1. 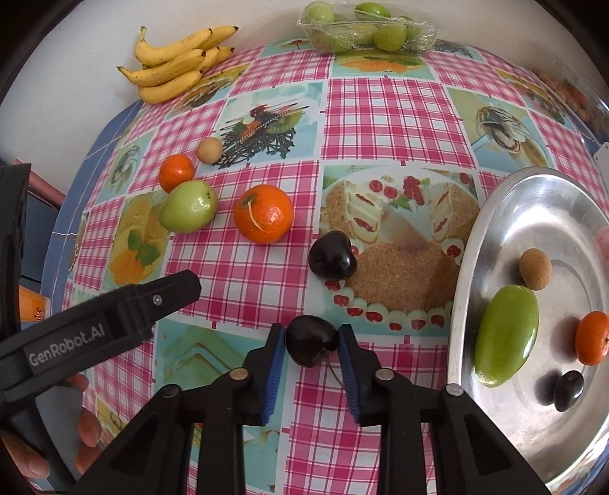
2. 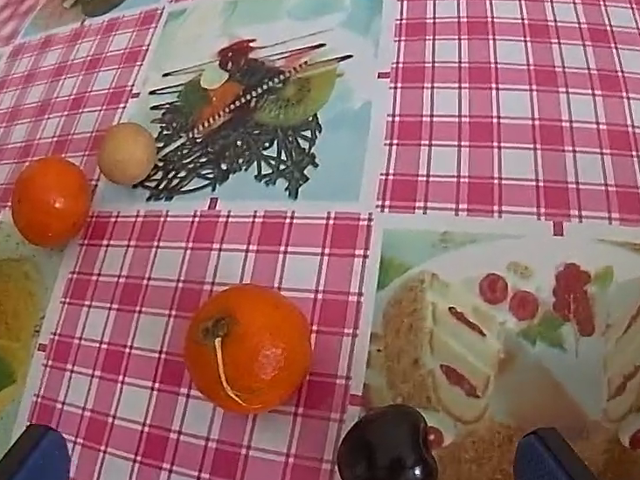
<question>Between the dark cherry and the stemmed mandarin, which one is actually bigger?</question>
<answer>The stemmed mandarin.</answer>
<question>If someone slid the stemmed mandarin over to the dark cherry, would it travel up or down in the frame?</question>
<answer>Down.</answer>
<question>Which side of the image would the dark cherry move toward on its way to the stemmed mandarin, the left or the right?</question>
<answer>Left.</answer>
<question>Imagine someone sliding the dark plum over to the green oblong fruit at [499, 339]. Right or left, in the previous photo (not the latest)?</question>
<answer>Right.</answer>
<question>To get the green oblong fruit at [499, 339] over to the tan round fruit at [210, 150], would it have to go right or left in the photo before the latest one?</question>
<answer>Left.</answer>
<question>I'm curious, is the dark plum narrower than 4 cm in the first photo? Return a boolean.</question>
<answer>True</answer>
